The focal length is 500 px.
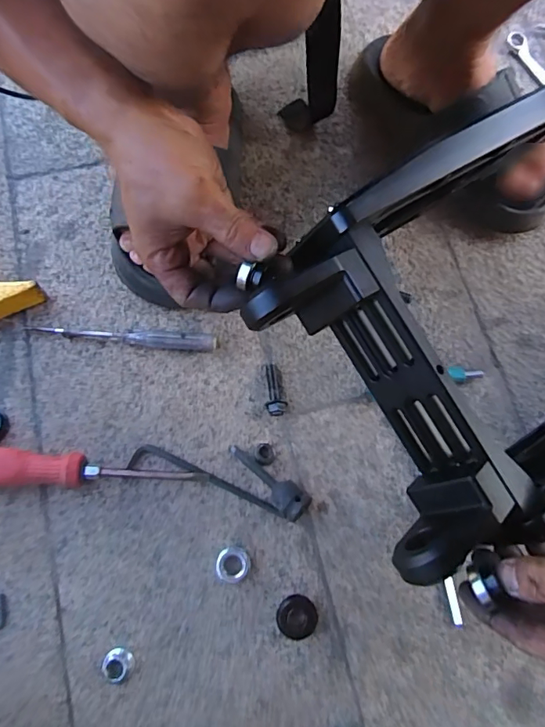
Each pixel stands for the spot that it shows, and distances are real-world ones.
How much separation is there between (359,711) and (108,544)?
0.224 meters

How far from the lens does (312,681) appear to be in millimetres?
370

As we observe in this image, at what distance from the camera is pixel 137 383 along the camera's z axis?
436 millimetres

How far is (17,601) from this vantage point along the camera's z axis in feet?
1.252

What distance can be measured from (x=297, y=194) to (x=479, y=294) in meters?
0.201

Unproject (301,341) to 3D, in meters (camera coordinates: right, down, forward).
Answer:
(0.026, -0.019, 0.453)

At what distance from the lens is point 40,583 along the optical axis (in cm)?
38.6

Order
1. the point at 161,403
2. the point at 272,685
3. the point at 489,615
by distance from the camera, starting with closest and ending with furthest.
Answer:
the point at 489,615
the point at 272,685
the point at 161,403

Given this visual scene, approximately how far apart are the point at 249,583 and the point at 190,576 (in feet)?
0.151

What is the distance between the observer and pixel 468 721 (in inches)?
14.35

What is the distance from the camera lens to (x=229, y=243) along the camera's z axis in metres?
0.299

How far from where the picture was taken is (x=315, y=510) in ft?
1.340

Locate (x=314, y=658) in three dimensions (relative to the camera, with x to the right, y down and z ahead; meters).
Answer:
(0.031, 0.220, 0.375)

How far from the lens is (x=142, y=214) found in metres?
0.300

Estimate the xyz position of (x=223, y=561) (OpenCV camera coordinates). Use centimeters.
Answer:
(-3.8, 15.2, 38.5)

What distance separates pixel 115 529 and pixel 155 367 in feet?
0.451

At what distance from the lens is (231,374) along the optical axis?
1.450 ft

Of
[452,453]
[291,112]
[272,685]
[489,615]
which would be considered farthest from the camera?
[291,112]

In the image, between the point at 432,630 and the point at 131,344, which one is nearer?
the point at 432,630

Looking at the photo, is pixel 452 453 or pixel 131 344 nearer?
pixel 452 453

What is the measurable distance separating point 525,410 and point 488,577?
195mm

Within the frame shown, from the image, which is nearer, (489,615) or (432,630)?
(489,615)

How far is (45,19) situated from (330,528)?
39.0cm
